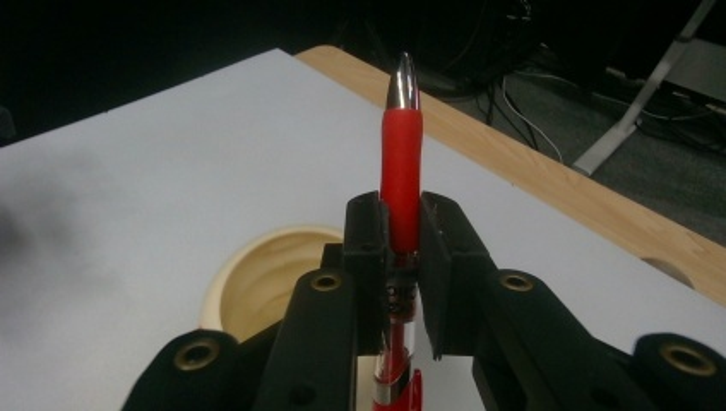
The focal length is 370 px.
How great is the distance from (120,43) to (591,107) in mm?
1766

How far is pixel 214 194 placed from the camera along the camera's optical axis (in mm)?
358

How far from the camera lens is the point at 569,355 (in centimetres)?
5.2

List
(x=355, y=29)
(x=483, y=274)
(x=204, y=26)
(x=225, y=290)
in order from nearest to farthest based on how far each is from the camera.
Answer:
(x=483, y=274) → (x=225, y=290) → (x=204, y=26) → (x=355, y=29)

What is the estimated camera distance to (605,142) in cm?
143.6

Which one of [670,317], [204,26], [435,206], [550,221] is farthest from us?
[204,26]

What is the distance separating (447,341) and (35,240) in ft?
1.249

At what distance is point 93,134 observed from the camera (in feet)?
1.358

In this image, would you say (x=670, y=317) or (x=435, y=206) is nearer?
(x=435, y=206)

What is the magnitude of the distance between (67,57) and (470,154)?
0.574 metres

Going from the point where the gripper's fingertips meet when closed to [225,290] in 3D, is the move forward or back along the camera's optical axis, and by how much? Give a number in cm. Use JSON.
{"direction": "forward", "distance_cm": 7.2}

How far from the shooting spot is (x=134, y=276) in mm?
295

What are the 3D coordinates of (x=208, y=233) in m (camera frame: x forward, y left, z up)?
(0.327, 0.136, -0.025)

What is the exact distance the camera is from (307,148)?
40.8cm

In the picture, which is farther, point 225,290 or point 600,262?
point 600,262

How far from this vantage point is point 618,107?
5.421ft

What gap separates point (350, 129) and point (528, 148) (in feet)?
0.719

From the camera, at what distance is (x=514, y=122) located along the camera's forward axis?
1.560 metres

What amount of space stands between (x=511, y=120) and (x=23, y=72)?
5.046 feet

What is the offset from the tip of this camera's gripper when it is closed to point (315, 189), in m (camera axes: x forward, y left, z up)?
(0.255, 0.055, 0.022)

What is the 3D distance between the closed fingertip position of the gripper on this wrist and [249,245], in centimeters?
11.4

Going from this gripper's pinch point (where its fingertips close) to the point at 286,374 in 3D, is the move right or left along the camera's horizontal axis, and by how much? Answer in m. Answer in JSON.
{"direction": "left", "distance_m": 0.019}

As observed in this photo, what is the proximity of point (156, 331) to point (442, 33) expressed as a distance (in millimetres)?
1467

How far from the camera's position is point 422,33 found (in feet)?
4.819

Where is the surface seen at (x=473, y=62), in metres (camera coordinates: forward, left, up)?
(1.566, -0.468, 0.603)

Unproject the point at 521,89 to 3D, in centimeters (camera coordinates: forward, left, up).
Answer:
(172.7, -74.0, 53.7)

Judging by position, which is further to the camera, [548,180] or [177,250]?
[548,180]
